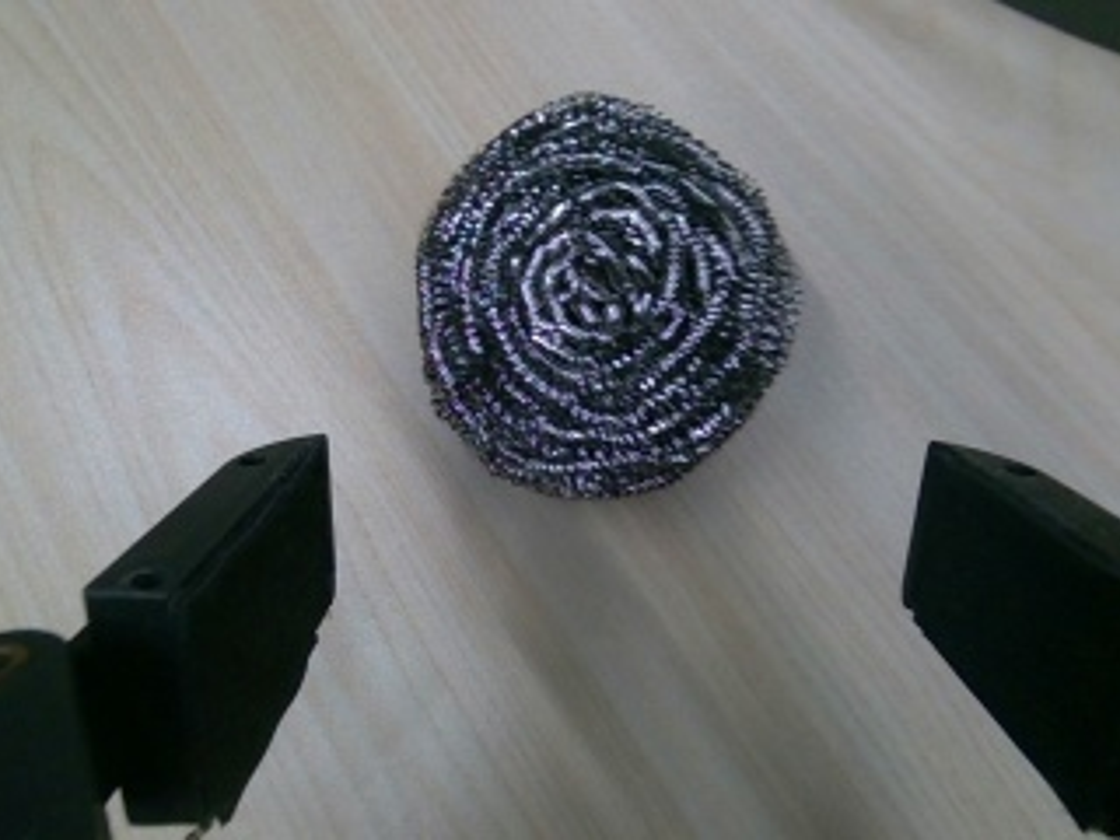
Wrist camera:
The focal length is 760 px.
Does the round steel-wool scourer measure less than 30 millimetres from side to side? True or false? False
